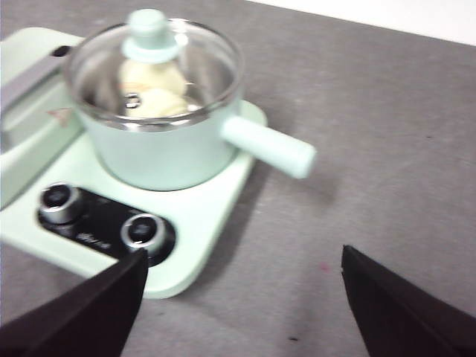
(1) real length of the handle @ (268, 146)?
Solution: I make the handle @ (268, 146) about 8.6 centimeters.
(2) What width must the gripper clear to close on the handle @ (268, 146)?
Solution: Approximately 2.8 centimeters.
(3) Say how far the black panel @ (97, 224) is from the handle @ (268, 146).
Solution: Roughly 16.6 centimeters.
